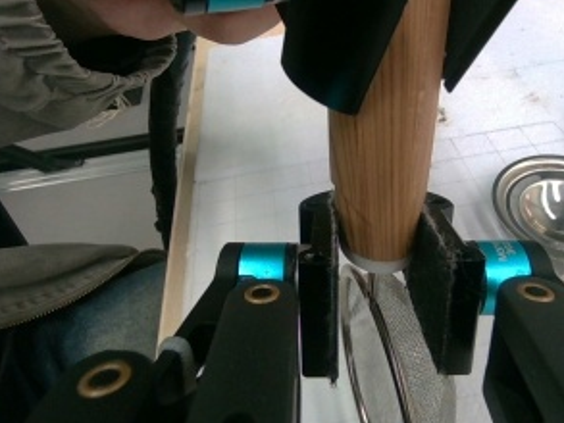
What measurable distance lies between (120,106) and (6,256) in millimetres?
1425

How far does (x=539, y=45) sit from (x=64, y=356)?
0.434 meters

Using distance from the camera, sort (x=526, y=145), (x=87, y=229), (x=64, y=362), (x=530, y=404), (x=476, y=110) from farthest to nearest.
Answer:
(x=87, y=229), (x=64, y=362), (x=476, y=110), (x=526, y=145), (x=530, y=404)

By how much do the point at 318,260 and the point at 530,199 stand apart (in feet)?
0.575

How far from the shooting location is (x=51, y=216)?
49.59 inches

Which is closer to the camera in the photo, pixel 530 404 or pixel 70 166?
pixel 530 404

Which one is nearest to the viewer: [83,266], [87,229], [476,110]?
[476,110]

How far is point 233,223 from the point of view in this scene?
0.811 ft

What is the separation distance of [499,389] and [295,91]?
0.296m

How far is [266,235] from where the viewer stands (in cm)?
23.6

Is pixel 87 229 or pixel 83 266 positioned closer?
pixel 83 266

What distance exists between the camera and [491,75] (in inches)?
12.04

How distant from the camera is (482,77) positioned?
1.002ft

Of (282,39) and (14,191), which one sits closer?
(282,39)

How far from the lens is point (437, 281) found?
0.260 feet

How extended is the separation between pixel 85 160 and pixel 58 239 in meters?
0.338

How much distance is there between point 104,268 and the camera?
356mm

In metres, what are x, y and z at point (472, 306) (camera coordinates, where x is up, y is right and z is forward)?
(-0.018, 0.035, 0.074)

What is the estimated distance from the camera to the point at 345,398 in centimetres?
16.8

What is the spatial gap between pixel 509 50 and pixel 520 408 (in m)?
0.345

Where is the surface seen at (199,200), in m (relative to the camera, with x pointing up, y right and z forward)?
(0.007, -0.050, 0.267)

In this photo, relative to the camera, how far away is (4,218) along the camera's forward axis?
408 mm

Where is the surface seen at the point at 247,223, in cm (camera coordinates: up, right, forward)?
(-0.7, -1.9, 24.5)
